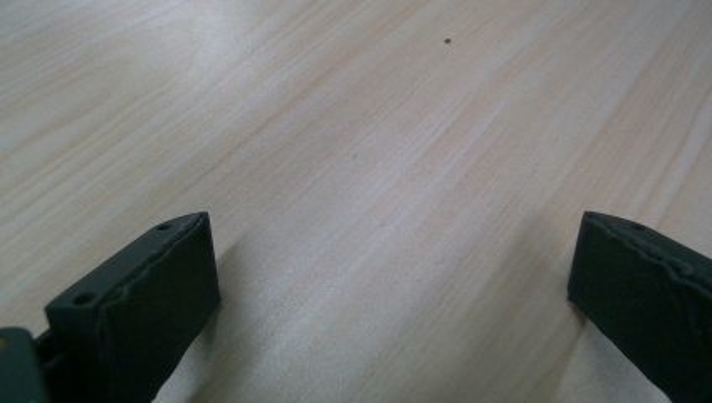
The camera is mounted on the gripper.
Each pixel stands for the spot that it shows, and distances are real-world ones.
The direct distance between the spot at pixel (605, 251) and the spot at pixel (140, 136) works out to 0.136 meters.
The direct distance between the spot at pixel (588, 74) and the spot at pixel (447, 353) works out to 0.114 meters.
The direct distance between the spot at pixel (212, 46) and the spot at pixel (467, 264) works out to 0.123 meters.
The camera sees the spot at pixel (628, 44) at a depth of 0.141 meters.
